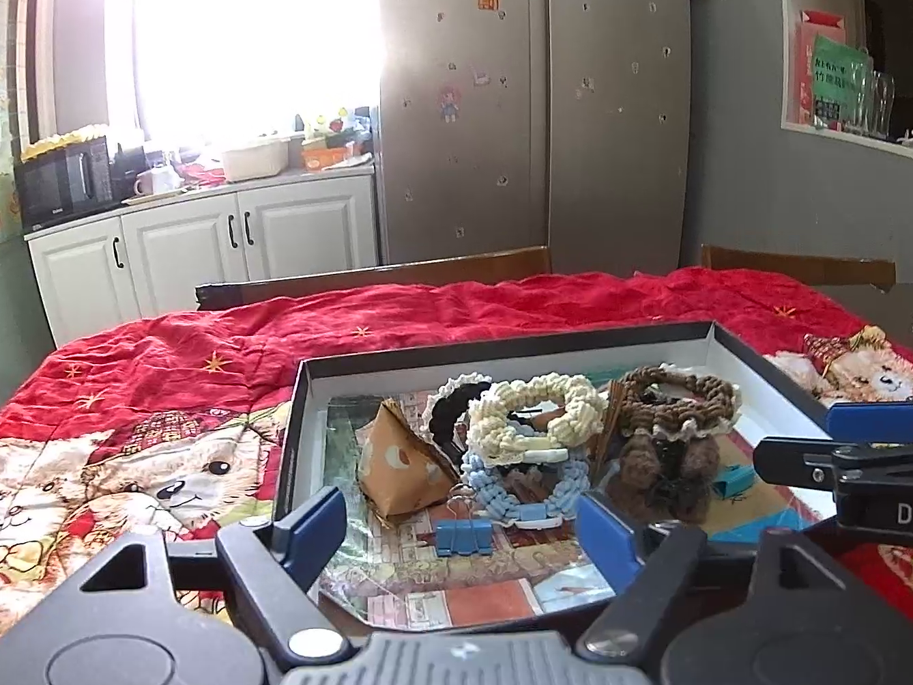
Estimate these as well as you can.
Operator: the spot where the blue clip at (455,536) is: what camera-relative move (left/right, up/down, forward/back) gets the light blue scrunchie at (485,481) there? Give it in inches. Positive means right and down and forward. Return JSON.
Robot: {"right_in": -0.6, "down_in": 0.9, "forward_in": -0.5}
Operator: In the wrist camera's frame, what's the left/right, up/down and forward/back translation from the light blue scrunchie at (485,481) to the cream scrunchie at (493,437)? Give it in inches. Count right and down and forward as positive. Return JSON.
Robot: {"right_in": 0.1, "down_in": -0.8, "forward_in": 0.1}
